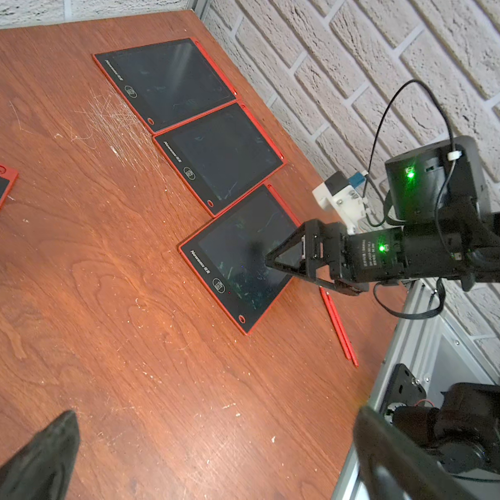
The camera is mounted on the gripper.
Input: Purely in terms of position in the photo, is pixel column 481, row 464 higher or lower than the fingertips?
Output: lower
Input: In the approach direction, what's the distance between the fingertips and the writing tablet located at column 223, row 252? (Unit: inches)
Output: ~11.5 inches
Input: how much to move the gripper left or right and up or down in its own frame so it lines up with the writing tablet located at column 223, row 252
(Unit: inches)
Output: right by 0.2 inches / down by 3.4 inches
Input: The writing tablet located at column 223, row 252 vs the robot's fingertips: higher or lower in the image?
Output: higher
